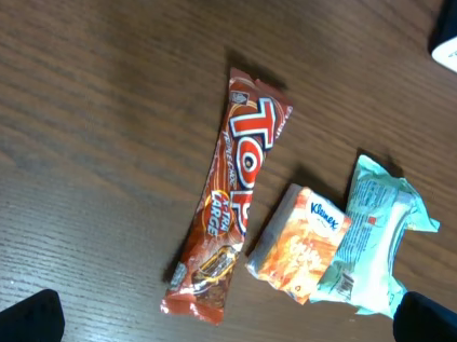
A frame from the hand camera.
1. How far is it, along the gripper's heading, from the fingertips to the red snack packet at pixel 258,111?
6.1 inches
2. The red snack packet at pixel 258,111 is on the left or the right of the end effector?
right
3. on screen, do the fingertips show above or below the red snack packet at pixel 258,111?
below
